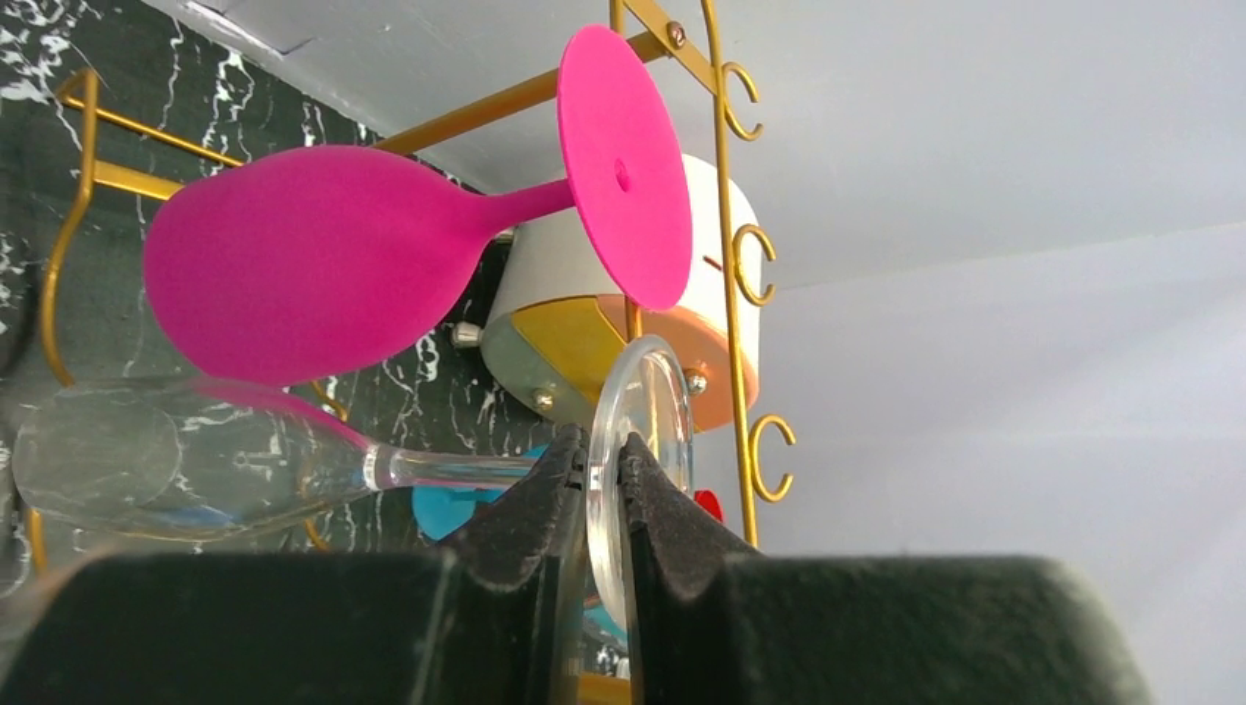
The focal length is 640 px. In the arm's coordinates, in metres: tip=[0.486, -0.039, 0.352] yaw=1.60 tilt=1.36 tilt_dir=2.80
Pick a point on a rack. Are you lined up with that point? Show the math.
Rack: at (663, 37)
Spot straight below the gripper: (21, 483)
Error right in the image ≈ 0.038 m
Error up in the image ≈ 0.142 m
Image right, in the arm's axes = (cos(yaw), sin(yaw)) = (cos(1.60), sin(1.60)) = (-0.029, 1.000)
Image up, in the arm's axes = (-sin(yaw), cos(yaw)) = (-1.000, -0.029)
Move = error right × image right + error up × image up = 0.038 × (-0.029, 1.000) + 0.142 × (-1.000, -0.029) = (-0.143, 0.034) m
Target = tip + move = (0.486, -0.039) + (-0.143, 0.034) = (0.343, -0.005) m
Length of the move = √((-0.143)² + 0.034²) = 0.147 m
Lined up (within 0.02 m)? 0.147 ≥ 0.02, so no
